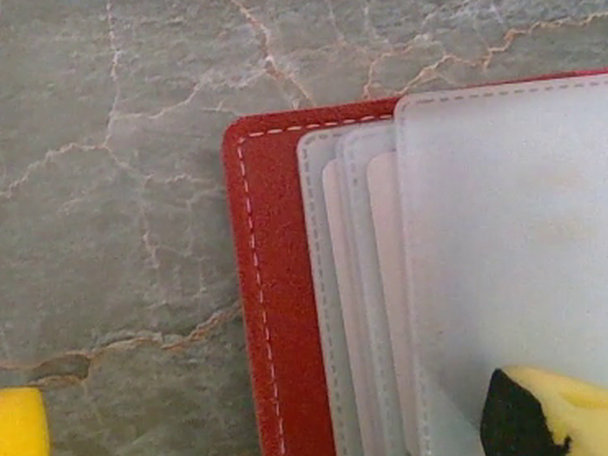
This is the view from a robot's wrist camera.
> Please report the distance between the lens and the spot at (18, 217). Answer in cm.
The distance from the camera to the spot at (18, 217) is 10.9 cm.
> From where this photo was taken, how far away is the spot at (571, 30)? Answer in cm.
The range from the camera to the spot at (571, 30) is 10.8 cm.
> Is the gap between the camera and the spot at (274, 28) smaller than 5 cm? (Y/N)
N
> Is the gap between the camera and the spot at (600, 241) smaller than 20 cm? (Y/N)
Y
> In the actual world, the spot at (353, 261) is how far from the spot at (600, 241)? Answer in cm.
The real-world distance between the spot at (353, 261) and the spot at (600, 241) is approximately 3.6 cm.
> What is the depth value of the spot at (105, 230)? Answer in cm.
The spot at (105, 230) has a depth from the camera of 10.9 cm.
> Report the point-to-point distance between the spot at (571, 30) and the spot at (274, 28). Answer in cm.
The estimated distance from the spot at (274, 28) to the spot at (571, 30) is 5.0 cm.
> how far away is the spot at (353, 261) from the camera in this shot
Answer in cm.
The camera sees the spot at (353, 261) at a depth of 10.1 cm.
